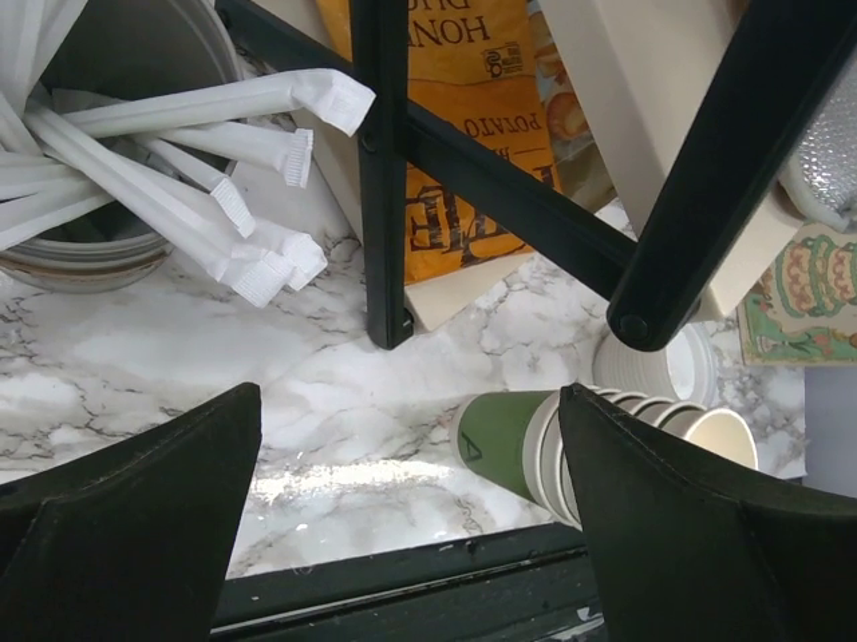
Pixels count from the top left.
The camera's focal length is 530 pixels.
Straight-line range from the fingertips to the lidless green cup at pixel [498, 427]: 21 cm.
